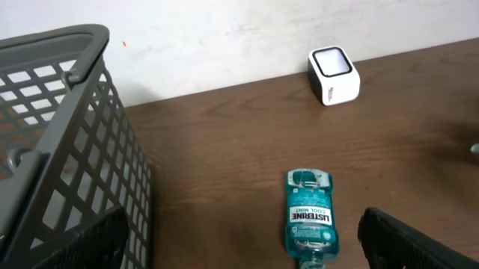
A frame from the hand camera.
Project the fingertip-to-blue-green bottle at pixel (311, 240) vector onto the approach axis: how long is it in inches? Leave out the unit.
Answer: 6.0
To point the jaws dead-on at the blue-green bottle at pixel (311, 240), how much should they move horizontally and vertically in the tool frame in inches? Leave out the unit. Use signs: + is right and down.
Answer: (+3.6, +7.5)
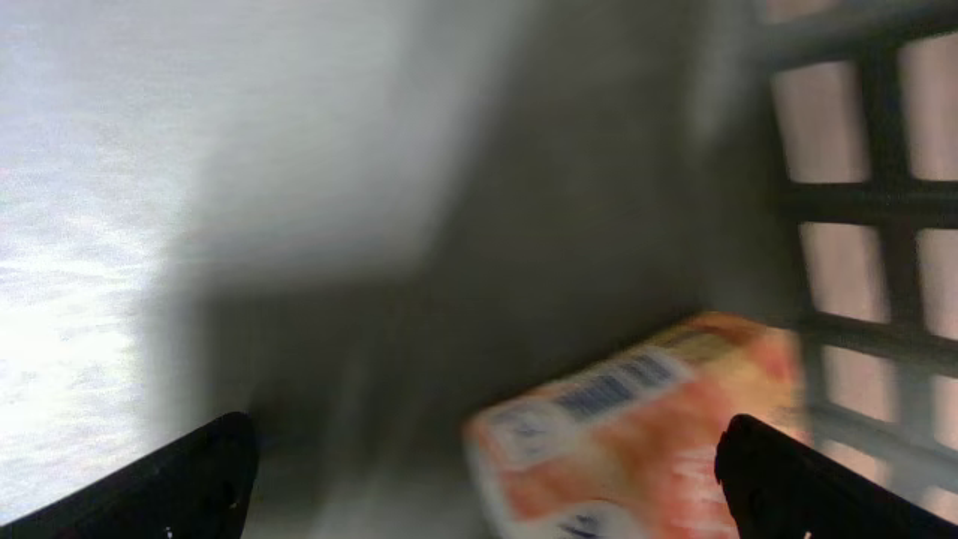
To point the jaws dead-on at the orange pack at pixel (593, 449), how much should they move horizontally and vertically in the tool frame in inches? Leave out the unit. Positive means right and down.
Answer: (+0.9, +0.2)
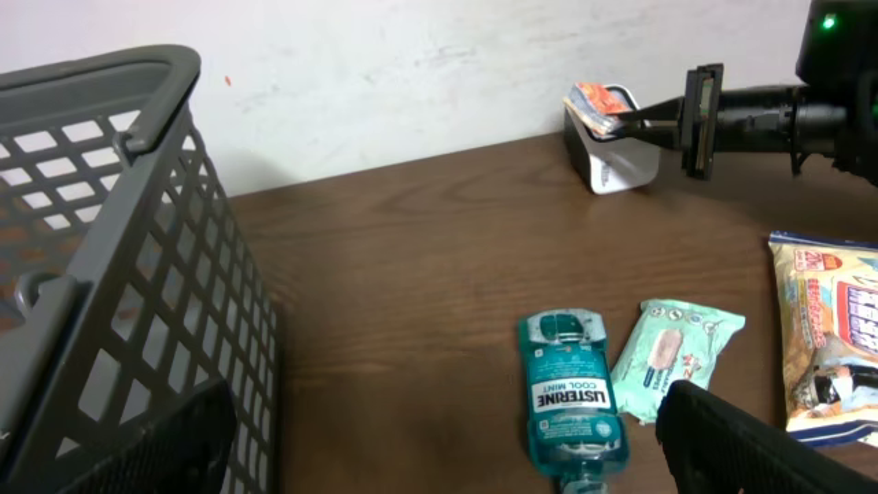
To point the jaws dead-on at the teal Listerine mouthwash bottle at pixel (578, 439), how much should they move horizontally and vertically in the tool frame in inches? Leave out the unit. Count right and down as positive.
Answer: (+3.8, +7.5)
